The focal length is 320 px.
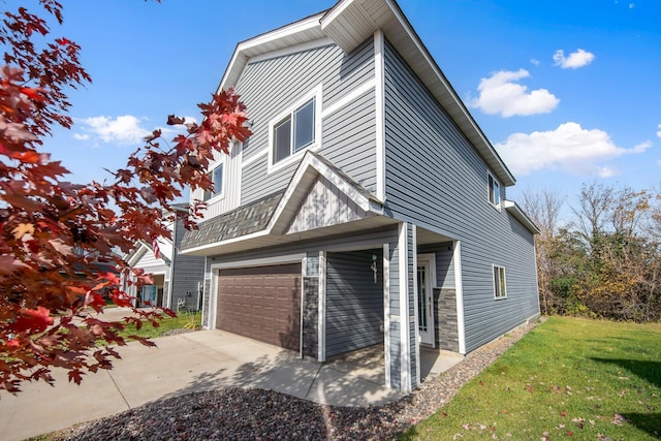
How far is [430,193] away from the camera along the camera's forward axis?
714 centimetres

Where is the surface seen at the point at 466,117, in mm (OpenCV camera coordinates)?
(3675, -2794, 8648)

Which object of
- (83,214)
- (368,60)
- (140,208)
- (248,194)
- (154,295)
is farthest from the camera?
(154,295)

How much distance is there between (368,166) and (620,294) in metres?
18.0

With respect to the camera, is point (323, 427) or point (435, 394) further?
point (435, 394)

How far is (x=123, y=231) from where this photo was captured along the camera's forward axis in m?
1.80

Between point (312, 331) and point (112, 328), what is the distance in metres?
5.72

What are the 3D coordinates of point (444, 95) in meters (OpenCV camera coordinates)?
(2.79, -3.05, 7.81)

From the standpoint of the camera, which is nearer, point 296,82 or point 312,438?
point 312,438

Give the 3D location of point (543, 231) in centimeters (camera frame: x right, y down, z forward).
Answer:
(1536, 82, 2302)

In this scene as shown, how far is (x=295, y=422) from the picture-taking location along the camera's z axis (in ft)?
13.8

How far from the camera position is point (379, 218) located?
5.47m

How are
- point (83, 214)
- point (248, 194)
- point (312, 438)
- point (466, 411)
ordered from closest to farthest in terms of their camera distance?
point (83, 214), point (312, 438), point (466, 411), point (248, 194)

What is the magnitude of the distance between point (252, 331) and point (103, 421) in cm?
522

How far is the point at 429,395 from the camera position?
523 cm

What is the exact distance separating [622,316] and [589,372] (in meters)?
13.7

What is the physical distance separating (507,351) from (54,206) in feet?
31.7

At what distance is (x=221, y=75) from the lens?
37.2 feet

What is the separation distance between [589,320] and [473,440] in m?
17.1

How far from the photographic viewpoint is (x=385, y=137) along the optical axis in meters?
5.70

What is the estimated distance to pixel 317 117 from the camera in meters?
7.11

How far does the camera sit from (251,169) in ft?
31.4

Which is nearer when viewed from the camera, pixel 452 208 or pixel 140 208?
pixel 140 208
